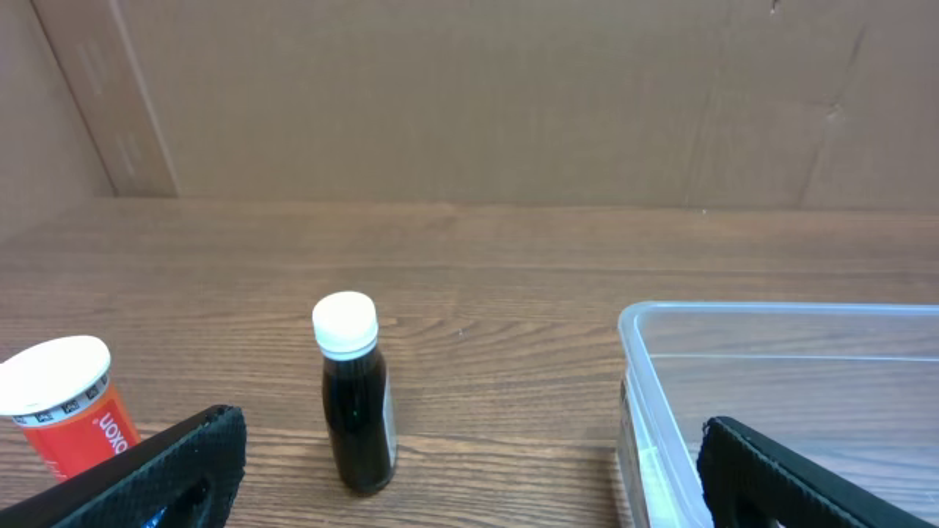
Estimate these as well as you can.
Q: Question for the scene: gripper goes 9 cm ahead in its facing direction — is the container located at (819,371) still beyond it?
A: Yes.
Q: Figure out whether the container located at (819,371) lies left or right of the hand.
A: Right.
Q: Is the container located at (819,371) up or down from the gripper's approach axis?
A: Down.
